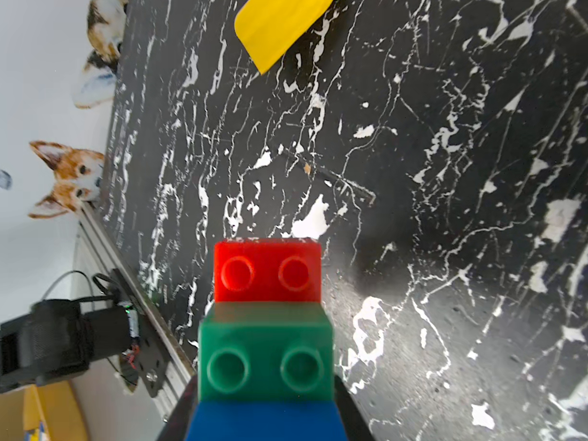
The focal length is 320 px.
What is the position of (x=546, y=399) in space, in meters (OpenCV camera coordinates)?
(0.120, 0.080, 0.168)

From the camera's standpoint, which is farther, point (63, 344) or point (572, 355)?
point (63, 344)

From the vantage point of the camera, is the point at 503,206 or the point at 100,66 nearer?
the point at 503,206

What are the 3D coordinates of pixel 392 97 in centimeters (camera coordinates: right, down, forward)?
(6.3, -7.5, 21.2)

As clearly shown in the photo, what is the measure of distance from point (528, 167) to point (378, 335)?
126 mm

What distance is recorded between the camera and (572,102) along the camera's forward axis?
0.158 meters

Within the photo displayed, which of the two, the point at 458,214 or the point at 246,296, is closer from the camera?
the point at 246,296

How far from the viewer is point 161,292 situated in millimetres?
417

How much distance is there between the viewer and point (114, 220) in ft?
1.715

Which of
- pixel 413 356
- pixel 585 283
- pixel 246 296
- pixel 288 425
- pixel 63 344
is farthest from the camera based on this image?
pixel 63 344

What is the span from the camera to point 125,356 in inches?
18.67

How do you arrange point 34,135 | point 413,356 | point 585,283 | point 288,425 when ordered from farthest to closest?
point 34,135, point 413,356, point 585,283, point 288,425

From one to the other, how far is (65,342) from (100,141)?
39.2cm

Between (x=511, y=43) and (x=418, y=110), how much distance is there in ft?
0.170

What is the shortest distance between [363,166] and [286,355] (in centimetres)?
17.4

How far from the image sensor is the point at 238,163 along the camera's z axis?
31.4 cm

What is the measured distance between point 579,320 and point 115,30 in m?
0.693

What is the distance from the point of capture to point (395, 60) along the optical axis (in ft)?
0.691

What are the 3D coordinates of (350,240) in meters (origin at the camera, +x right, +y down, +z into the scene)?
(0.039, 0.013, 0.235)

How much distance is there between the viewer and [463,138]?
0.187 m

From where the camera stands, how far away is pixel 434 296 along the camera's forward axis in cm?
20.0

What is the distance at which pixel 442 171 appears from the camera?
0.195 meters

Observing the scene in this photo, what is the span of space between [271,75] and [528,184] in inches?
8.10
